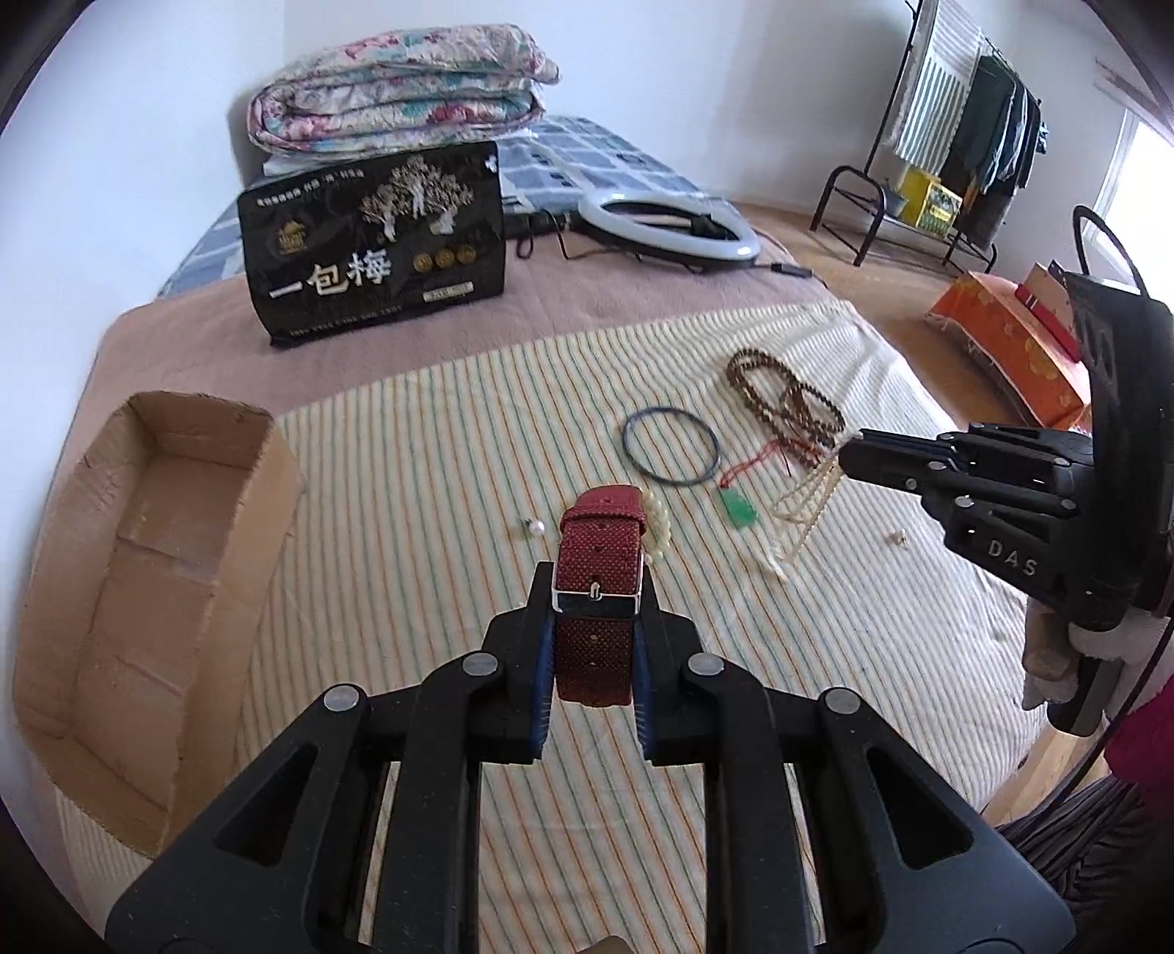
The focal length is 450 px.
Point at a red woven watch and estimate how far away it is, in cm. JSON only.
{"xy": [601, 558], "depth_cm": 10.7}
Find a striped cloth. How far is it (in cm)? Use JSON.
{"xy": [425, 472], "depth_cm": 27.5}
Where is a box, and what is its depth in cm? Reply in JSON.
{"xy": [397, 236], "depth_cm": 32.9}
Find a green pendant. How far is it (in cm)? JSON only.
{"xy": [739, 511], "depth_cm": 28.7}
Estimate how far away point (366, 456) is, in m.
0.275
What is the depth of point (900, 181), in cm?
142.2
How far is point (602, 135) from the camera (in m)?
1.042
